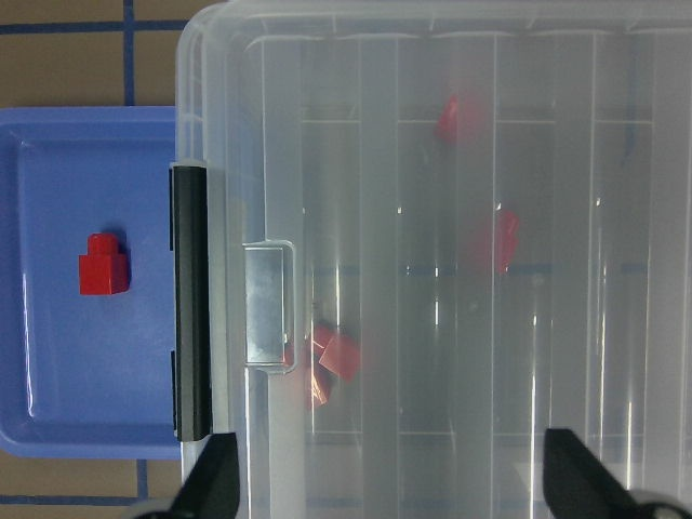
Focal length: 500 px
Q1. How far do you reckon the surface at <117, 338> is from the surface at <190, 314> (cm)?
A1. 23.6

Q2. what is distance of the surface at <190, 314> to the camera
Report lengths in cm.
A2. 31.1

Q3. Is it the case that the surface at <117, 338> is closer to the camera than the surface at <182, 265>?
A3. No.

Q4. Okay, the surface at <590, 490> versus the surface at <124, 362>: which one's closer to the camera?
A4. surface at <590, 490>

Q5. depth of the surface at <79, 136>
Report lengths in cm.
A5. 48.2

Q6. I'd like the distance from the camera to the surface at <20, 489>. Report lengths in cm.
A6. 51.3

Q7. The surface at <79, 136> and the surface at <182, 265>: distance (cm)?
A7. 26.4

